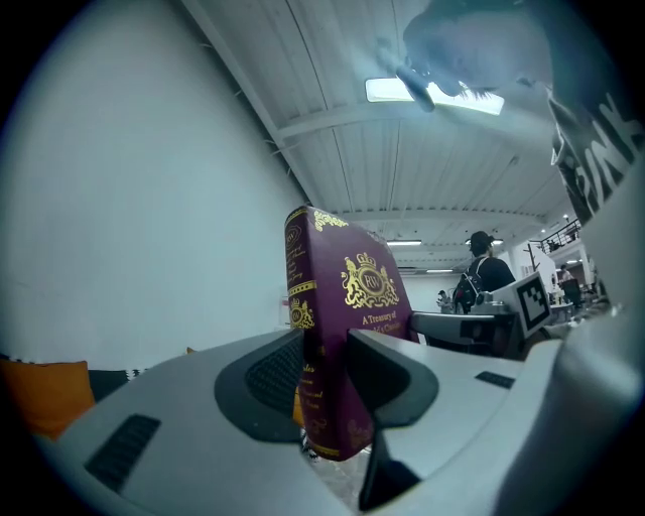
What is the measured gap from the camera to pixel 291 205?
1.990 m

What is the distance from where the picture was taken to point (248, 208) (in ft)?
4.009

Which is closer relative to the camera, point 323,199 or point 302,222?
point 302,222

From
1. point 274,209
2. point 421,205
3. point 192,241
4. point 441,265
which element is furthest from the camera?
point 441,265

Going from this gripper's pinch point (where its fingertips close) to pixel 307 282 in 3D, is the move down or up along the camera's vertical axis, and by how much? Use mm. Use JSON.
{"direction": "up", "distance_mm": 34}

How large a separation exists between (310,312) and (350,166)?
85.85 inches

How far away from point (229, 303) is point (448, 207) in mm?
3568

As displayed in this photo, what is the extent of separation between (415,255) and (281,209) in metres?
4.401

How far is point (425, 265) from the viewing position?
4749mm

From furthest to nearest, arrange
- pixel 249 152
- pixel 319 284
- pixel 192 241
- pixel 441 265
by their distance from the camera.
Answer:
pixel 441 265 > pixel 249 152 > pixel 192 241 > pixel 319 284

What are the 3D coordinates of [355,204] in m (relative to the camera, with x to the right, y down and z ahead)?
(0.563, -0.952, 2.631)

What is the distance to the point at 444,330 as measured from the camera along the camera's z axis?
124mm

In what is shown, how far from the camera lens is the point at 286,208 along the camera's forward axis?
1.868 meters

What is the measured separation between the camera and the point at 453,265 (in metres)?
4.568

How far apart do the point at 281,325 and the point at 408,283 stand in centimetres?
510.1

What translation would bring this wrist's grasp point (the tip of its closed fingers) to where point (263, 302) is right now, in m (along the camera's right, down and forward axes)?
(-0.599, 0.399, 1.289)

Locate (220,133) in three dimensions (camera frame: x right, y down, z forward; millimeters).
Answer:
(-782, -931, 825)

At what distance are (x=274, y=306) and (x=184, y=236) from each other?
3.701ft

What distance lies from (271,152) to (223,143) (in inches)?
27.64

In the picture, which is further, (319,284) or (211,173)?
(211,173)

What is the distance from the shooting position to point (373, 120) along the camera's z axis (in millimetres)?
1202

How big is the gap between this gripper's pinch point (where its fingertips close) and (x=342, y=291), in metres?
0.028

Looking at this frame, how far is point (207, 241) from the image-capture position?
854 mm

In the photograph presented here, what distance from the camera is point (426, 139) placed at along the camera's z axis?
1277mm

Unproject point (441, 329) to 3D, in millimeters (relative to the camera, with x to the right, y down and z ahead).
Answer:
(124, 76, 127)

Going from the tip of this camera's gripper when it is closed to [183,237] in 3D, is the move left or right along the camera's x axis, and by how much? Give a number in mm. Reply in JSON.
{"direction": "left", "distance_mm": 816}

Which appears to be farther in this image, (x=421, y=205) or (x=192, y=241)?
(x=421, y=205)
